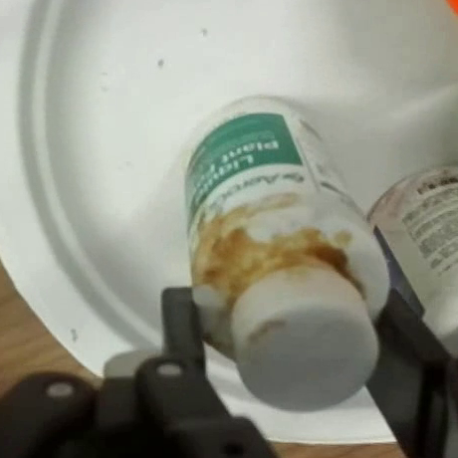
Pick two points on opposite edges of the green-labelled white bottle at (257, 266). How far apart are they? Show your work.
Physical size ≈ 3.9 cm
Edge pixels: (193, 295), (365, 219)
Size in the image = √((365 − 193)² + (295 − 219)²) = 188 px
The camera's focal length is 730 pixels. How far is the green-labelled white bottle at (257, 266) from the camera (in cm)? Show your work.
Depth = focal length × physical size / size in the image = 730 × 3.9 / 188 = 15.1 cm
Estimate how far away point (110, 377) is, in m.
0.133
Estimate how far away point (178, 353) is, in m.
0.133
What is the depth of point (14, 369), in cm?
26.0
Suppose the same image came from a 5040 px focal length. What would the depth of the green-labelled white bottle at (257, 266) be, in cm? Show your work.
Depth = focal length × physical size / size in the image = 5040 × 3.9 / 188 = 104.6 cm
